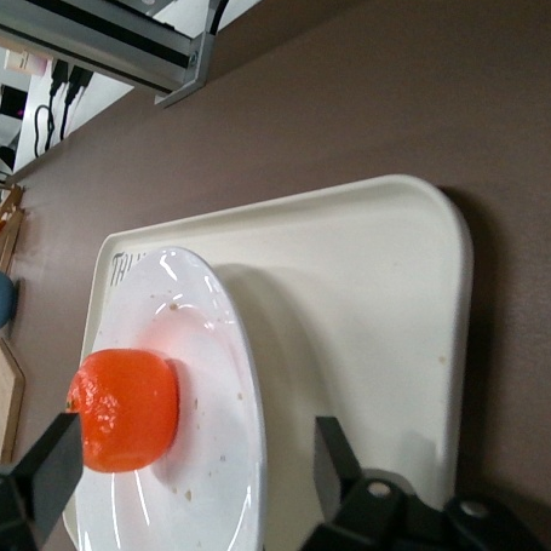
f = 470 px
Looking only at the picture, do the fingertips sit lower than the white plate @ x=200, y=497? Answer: No
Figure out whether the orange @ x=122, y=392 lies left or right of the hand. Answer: Left
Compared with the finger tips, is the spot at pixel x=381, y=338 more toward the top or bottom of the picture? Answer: Top
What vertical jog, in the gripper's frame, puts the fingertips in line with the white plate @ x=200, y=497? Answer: Down 7.7 cm
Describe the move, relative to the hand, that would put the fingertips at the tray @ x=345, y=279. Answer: Right 5.9 cm, up 4.8 cm and forward 4.0 cm
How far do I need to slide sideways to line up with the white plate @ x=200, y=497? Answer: Left 0.6 cm
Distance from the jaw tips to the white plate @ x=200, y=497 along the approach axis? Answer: 7.9 cm
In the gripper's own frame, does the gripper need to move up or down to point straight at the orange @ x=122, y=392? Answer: Down
